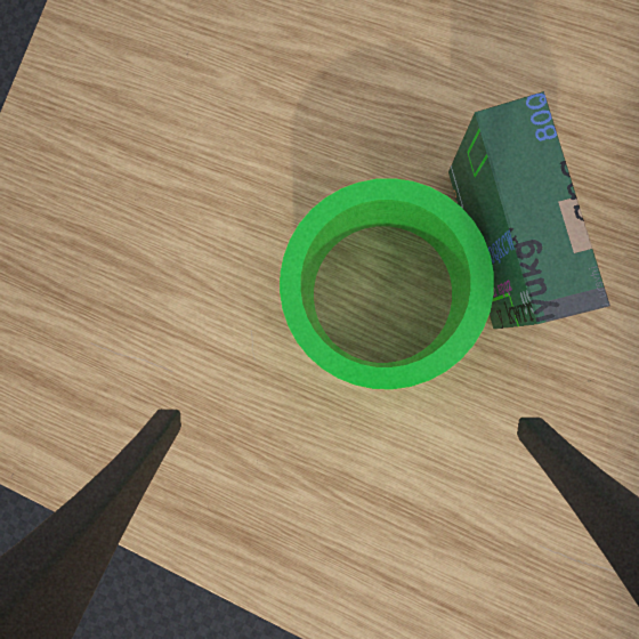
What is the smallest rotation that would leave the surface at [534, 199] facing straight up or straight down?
0 degrees
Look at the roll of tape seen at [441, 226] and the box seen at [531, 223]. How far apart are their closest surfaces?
0.4 cm
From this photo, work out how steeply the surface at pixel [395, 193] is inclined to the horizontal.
2 degrees
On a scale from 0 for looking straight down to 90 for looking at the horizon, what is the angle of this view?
7 degrees
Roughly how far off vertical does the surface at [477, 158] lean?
0 degrees
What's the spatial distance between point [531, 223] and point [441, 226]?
4.2 cm
